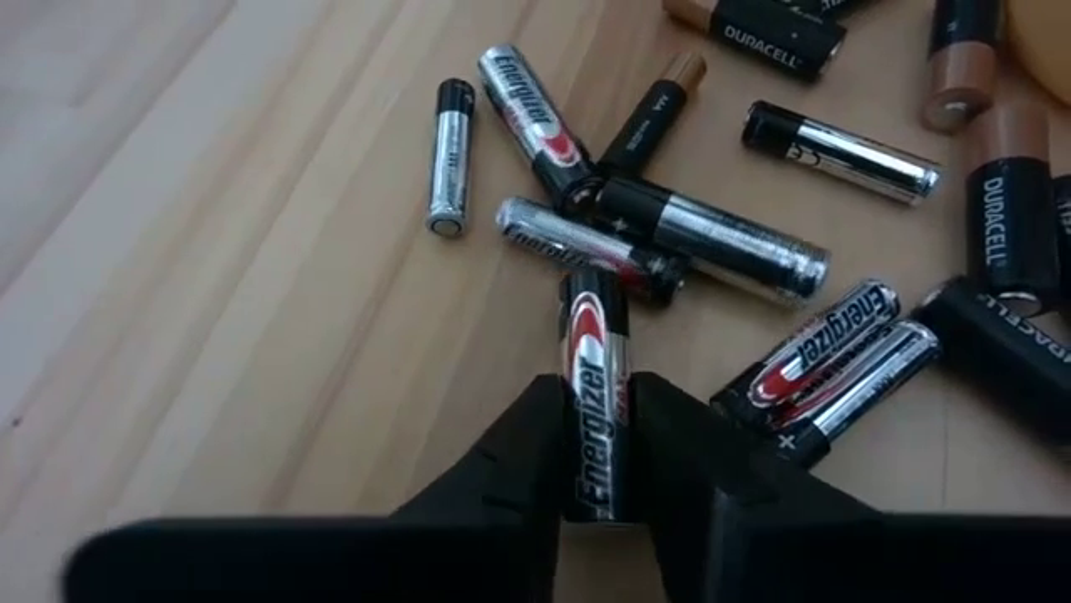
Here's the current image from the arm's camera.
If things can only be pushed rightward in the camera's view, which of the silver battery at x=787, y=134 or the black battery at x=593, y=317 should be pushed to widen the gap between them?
The silver battery.

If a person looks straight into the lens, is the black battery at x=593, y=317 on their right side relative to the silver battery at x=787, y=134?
Yes.

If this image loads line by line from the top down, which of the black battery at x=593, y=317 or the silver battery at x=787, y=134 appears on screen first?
The silver battery.

